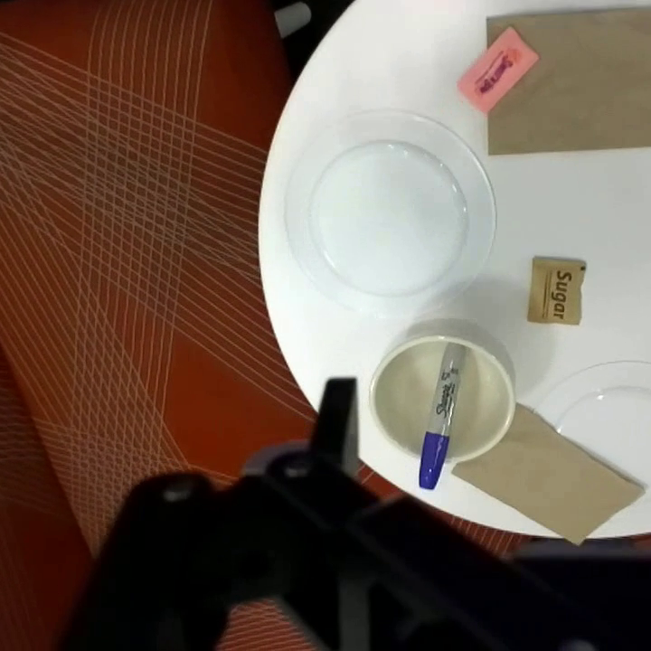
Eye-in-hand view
1. Teleop here, how wide is the brown packet at (560,274) so I can set the jaws?
Close to 46 millimeters.
